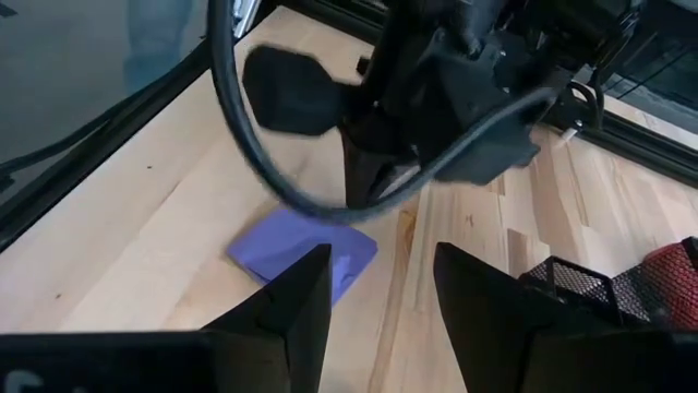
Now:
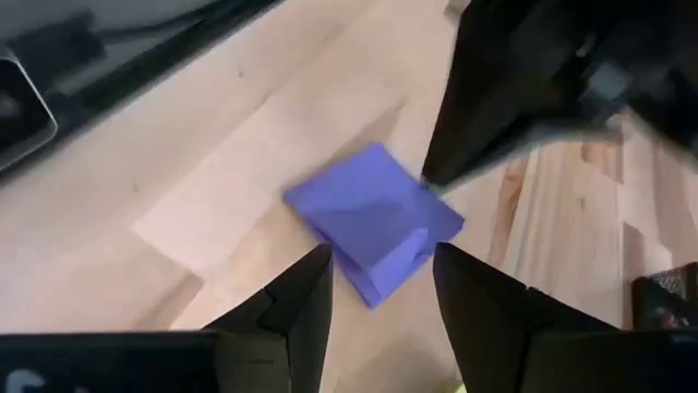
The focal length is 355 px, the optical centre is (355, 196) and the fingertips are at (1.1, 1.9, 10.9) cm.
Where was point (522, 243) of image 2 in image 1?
[421, 266]
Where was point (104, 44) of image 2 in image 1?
[9, 174]
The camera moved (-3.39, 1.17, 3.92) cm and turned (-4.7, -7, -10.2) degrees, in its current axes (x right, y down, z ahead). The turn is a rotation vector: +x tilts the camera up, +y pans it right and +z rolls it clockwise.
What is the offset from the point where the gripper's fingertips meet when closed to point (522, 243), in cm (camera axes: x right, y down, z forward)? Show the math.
In image 1: (421, 266)
Lens distortion: small
Without the rotation = (421, 266) rotated by (4.7, 7, 10.2) degrees = (454, 252)
Shift in x = 454 - 522 = -68 px
Pixels from centre = 454 - 355 = 99 px
Depth = (focal length × move right - pixels from centre × move ahead) / shift = (355 × (-3.39) - 99 × 3.92) / (-68) = (-1203.45 - 388.08) / (-68) = -1591.53 / (-68) = 23.4 cm
Right of the camera = (x - centre x) × depth / focal length = (522 - 355) × 23.4 / 355 = 11.0 cm
Down from the camera = (y - centre y) × depth / focal length = (243 - 196) × 23.4 / 355 = 3.1 cm
From the fingertips = (right, down, depth) - fingertips = (11.0, 3.1, 23.4) - (1.1, 1.9, 10.9) = (9.9, 1.2, 12.5) cm
Between the fingers? no
